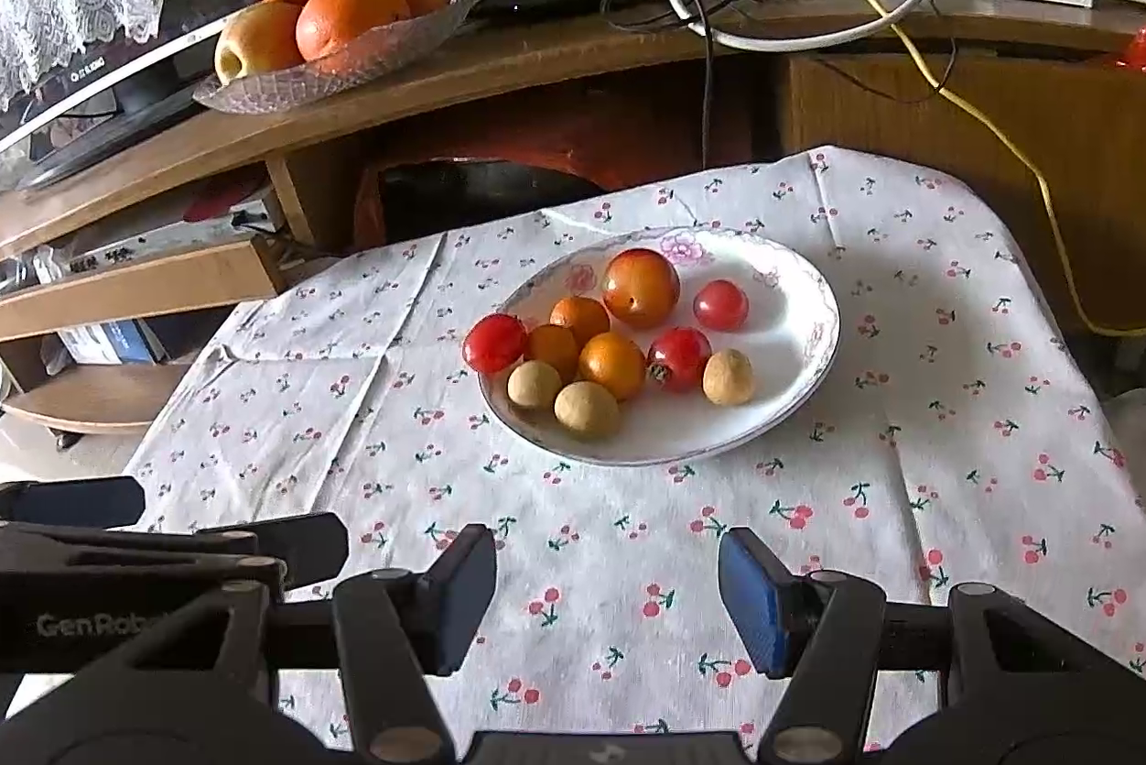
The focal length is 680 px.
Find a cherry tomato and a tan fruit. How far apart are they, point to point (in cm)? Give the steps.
Cherry tomato: at (496, 340), depth ≈ 31.7 cm
Tan fruit: at (729, 373), depth ≈ 29.8 cm
Difference in the image plane ≈ 10.7 cm
Depth difference = 31.7 − 29.8 = 1.9 cm
Distance = √(difference in the image plane² + depth difference²) = √(10.7² + 1.9²) = 10.9 cm
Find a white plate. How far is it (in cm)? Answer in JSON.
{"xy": [791, 332], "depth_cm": 33.0}
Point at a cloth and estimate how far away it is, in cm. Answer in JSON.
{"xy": [954, 448], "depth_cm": 27.1}
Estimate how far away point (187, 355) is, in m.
0.719
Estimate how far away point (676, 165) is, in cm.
52.6
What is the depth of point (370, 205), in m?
0.530
